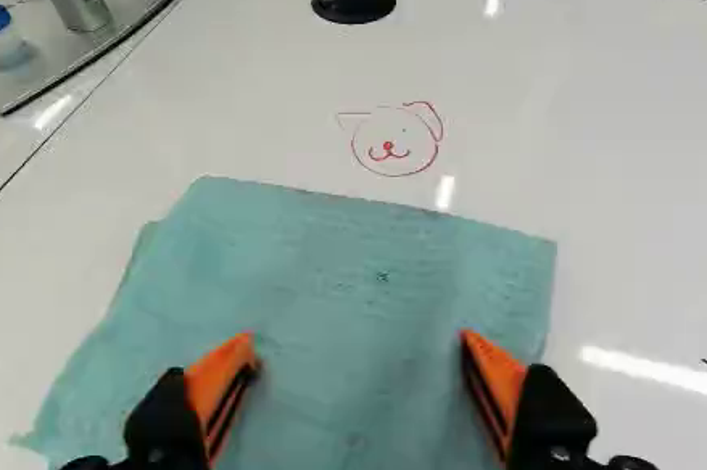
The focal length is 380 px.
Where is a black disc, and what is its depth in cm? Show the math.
Location: (355, 2)
Edges: (311, 2), (395, 2)
Apparent span = 395 - 311 = 84 px
Physical span ≈ 8.7 cm
Depth = focal length * physical span / apparent span = 380 * 8.7 / 84 = 39.4 cm
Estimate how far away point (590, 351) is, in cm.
20.6
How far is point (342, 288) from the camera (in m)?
0.21
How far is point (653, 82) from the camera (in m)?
0.32
